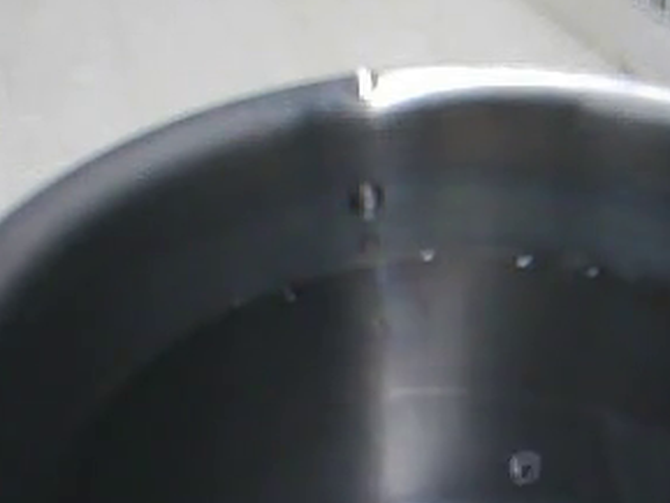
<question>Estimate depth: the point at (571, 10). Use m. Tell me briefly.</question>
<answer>The point at (571, 10) is at a depth of 0.31 m.</answer>
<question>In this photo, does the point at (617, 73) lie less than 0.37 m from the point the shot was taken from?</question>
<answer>Yes</answer>
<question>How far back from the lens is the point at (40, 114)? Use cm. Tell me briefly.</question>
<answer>Relative to the camera, the point at (40, 114) sits at a depth of 27 cm.</answer>
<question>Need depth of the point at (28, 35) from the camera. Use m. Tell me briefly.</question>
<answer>The point at (28, 35) has a depth from the camera of 0.31 m.</answer>
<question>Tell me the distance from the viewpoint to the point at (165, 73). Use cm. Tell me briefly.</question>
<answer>From the lens, the point at (165, 73) is about 29 cm away.</answer>
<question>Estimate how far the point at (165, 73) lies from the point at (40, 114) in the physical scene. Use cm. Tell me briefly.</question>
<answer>The distance separating the point at (40, 114) and the point at (165, 73) is roughly 3 cm.</answer>
